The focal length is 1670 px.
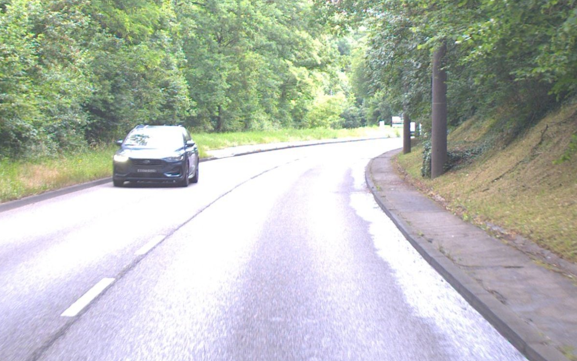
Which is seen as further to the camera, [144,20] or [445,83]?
[144,20]

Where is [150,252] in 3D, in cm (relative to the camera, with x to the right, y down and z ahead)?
(-159, 82, 1916)

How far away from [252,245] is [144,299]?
6440mm

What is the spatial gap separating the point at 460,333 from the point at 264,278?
14.0ft

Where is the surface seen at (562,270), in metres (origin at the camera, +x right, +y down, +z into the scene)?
(2.63, 0.86, 16.01)

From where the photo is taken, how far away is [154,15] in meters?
58.5

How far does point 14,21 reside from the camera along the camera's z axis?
2897cm

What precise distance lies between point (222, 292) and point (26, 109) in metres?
20.6

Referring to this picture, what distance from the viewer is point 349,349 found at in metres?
11.5

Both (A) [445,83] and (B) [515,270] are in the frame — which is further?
(A) [445,83]

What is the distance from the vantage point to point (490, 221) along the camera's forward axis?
2369 cm

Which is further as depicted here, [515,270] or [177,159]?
[177,159]

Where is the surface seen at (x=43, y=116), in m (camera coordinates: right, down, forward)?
(-5.08, -1.33, 34.55)

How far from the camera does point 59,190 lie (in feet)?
110

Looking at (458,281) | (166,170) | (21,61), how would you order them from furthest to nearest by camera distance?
(166,170), (21,61), (458,281)

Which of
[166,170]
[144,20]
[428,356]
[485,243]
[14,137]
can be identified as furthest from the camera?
[144,20]

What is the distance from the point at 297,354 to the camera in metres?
11.1

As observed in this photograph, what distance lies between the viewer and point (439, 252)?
18852mm

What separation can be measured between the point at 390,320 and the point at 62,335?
8.96ft

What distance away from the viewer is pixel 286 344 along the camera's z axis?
11683mm

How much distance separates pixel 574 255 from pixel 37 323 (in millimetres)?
6783

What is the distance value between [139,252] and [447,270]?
376 cm

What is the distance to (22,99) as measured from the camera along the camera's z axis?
34028 mm
